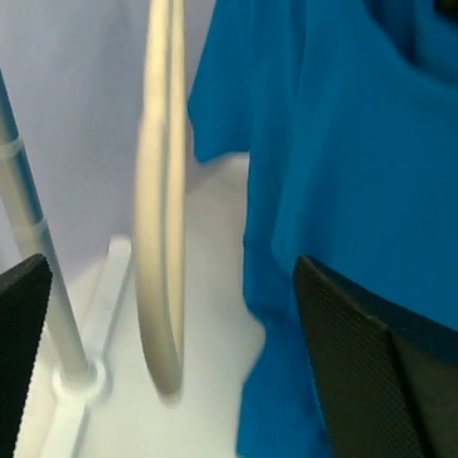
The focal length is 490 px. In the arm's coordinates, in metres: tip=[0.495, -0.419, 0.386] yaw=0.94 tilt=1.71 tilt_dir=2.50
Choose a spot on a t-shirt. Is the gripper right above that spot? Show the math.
T-shirt: at (407, 130)
Going straight down, the gripper lands: below the picture
Offset right in the picture ≈ 0.116 m
Offset up in the picture ≈ 0.114 m
Picture right, in the arm's axes = (cos(yaw), sin(yaw)) = (cos(0.94), sin(0.94)) = (0.590, 0.808)
Picture up, in the arm's axes = (-sin(yaw), cos(yaw)) = (-0.808, 0.590)
Move = offset right · picture right + offset up · picture up = 0.116 · (0.590, 0.808) + 0.114 · (-0.808, 0.590) = (-0.024, 0.161) m
Target = tip + move = (0.495, -0.419) + (-0.024, 0.161) = (0.471, -0.258) m
Distance to move = √((-0.024)² + 0.161²) = 0.163 m
Lined up (within 0.02 m)? 0.163 ≥ 0.02, so no
